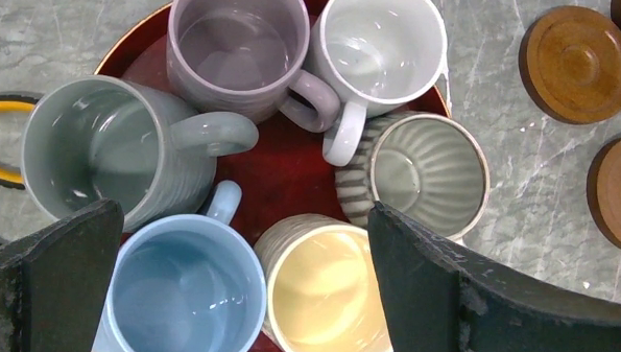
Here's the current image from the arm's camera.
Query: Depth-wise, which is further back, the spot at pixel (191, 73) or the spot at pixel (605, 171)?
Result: The spot at pixel (605, 171)
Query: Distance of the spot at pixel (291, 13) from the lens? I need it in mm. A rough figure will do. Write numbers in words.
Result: Three hundred five millimetres
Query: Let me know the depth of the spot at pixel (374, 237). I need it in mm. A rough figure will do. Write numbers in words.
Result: One hundred forty-six millimetres
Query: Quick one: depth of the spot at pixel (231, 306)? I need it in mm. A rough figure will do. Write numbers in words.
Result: Three hundred sixteen millimetres
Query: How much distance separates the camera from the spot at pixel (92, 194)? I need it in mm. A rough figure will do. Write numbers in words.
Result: Three hundred ten millimetres
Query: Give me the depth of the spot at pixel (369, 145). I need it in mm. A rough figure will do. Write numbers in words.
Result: Three hundred four millimetres
